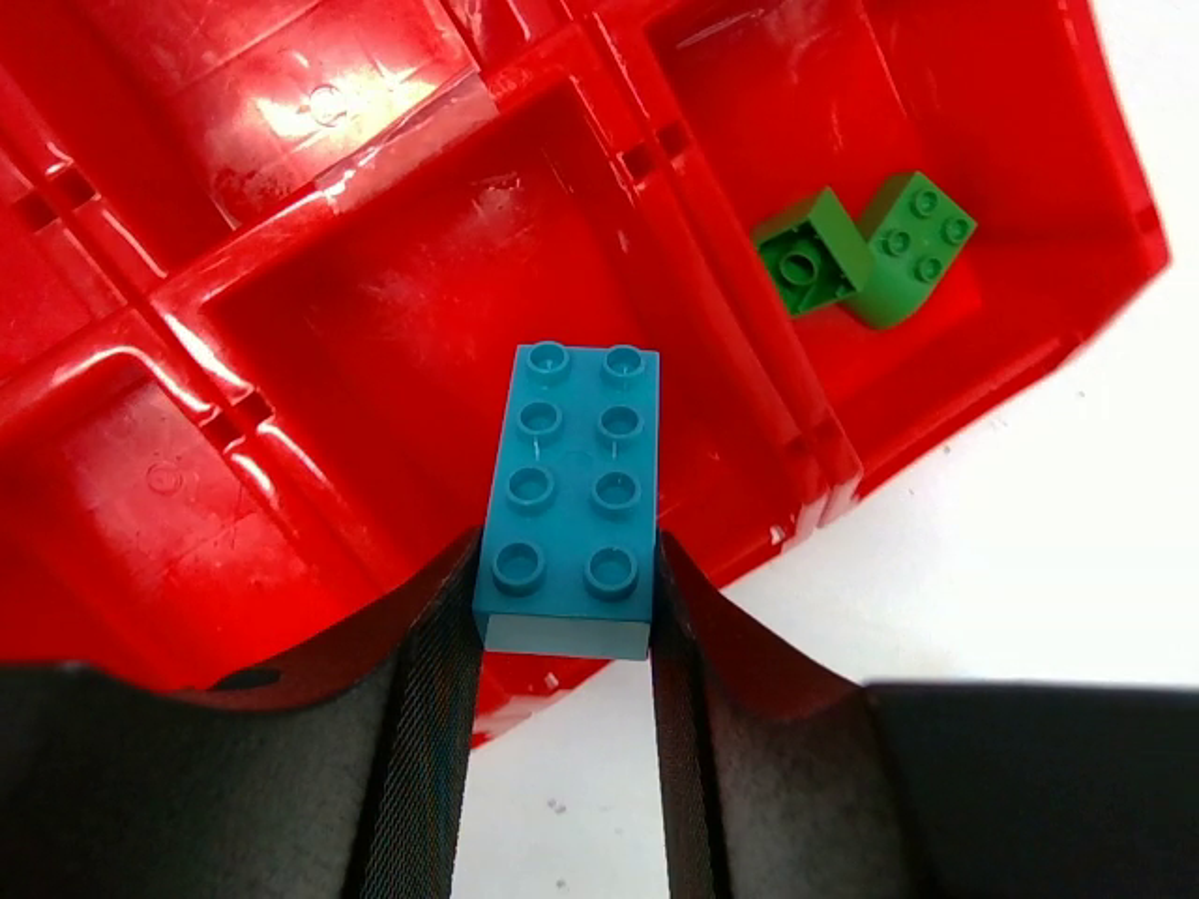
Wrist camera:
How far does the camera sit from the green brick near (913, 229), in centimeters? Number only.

25.4

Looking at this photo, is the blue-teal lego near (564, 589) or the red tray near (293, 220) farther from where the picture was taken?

red tray

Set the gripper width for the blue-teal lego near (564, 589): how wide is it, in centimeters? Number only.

3.1

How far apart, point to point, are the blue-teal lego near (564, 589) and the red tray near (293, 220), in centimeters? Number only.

10.9

